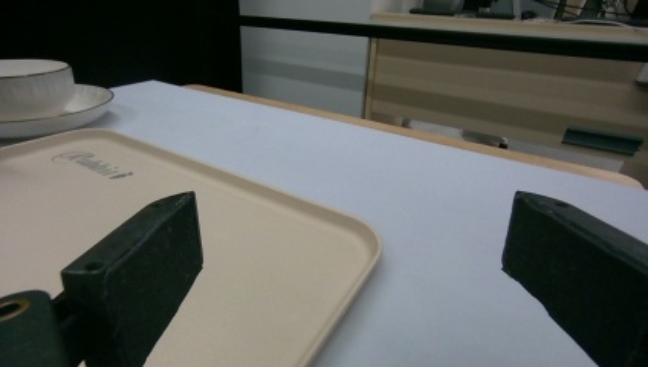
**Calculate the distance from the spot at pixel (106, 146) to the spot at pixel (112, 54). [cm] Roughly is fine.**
83 cm

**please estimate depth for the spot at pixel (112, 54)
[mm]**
1002 mm

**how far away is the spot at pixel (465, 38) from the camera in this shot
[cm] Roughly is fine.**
105 cm

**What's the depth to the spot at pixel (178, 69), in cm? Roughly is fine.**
120 cm

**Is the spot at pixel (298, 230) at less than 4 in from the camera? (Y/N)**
N

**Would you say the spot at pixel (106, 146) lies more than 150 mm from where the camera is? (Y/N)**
Y

